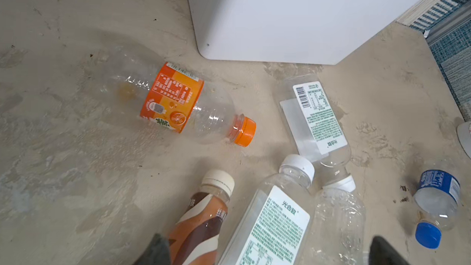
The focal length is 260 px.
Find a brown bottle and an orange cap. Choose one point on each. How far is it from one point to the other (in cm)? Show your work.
Brown bottle: at (193, 237), depth: about 20.7 cm
Orange cap: at (247, 132), depth: about 27.6 cm
Offset across the image: about 8.1 cm
Depth offset = 27.6 - 20.7 = 6.9 cm
Distance = sqrt(offset across the image^2 + depth offset^2) = sqrt(8.1^2 + 6.9^2) = 10.6 cm
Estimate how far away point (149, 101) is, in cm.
23.1
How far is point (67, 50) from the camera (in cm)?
26.0
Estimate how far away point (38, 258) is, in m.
0.191
